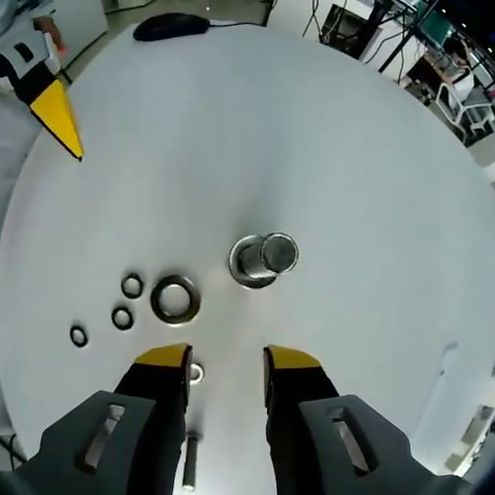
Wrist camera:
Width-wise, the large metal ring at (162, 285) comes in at three centimetres.
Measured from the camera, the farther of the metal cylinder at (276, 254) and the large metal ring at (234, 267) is the large metal ring.
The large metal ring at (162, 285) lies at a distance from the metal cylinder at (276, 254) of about nine centimetres.
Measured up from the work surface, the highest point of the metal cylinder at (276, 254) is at seven centimetres.
